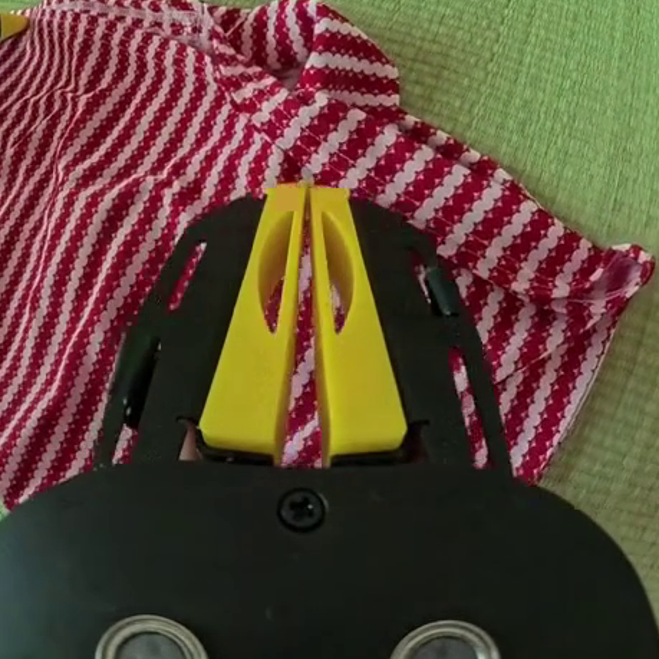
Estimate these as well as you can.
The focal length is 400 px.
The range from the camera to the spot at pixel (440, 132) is 186 mm.
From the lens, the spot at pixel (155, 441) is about 65 mm away.
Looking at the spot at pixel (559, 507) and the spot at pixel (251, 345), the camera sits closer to the spot at pixel (559, 507).
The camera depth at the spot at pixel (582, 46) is 177 mm.
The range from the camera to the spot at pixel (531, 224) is 179 mm.
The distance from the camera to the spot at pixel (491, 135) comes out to 192 mm.
